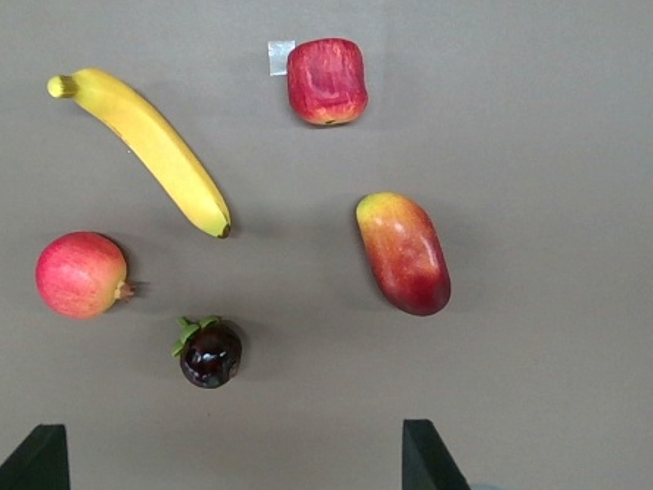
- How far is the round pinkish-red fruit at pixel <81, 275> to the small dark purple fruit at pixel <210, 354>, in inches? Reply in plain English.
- The distance is about 5.3 inches.
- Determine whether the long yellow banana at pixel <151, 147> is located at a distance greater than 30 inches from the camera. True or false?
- false
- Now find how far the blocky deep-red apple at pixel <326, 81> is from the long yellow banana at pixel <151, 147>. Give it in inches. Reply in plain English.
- Just about 6.4 inches.
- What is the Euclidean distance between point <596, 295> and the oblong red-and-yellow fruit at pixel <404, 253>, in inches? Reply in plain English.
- I'd say 8.4 inches.
